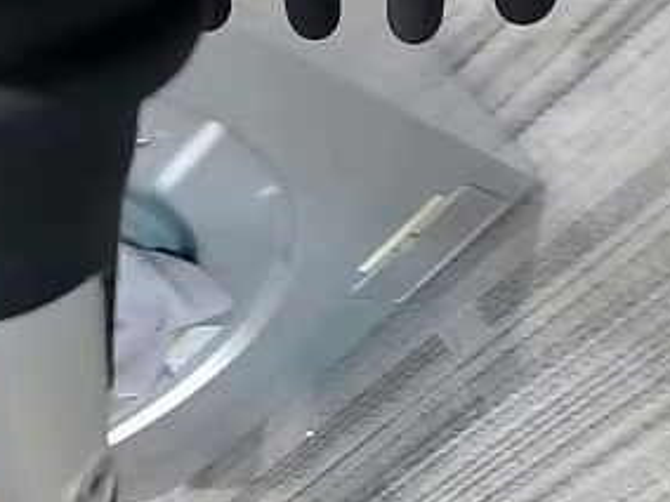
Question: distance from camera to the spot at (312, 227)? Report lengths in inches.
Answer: About 19.7 in

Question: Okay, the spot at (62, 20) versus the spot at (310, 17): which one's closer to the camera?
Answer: The spot at (62, 20)

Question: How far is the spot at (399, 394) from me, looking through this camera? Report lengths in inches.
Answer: About 27.4 in

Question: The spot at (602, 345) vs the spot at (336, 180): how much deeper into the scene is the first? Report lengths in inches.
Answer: About 5.2 in

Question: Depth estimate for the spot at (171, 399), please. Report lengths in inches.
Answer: About 23.6 in

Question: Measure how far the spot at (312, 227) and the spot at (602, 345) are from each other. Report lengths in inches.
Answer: About 10.6 in

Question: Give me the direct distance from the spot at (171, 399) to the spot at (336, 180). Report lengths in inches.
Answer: About 9.6 in

